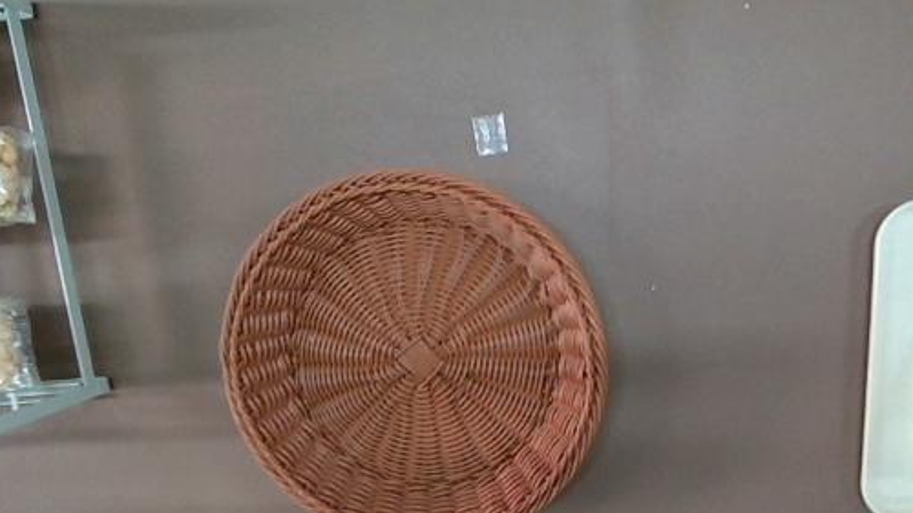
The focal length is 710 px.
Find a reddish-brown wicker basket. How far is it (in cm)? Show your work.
Position in the image: (415, 349)
Opposite edges: (223, 359), (605, 359)
Apparent size = 605 - 223 = 382 px
True size ≈ 29.1 cm
Depth = focal length * true size / apparent size = 710 * 29.1 / 382 = 54.1 cm
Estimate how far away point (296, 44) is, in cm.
55.1
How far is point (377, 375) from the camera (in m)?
0.583
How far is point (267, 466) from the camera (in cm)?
55.6
